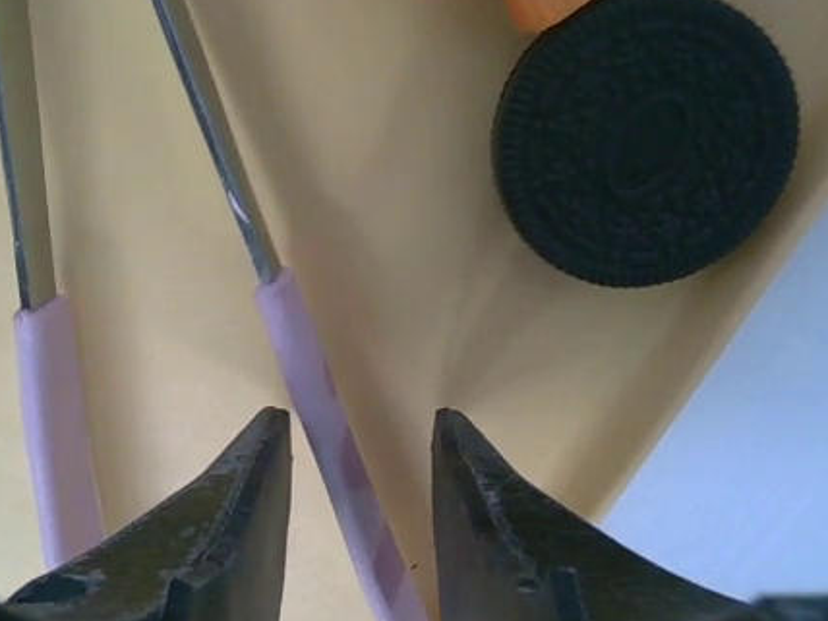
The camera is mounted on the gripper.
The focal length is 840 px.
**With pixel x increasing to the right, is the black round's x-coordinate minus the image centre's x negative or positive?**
positive

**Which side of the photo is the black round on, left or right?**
right

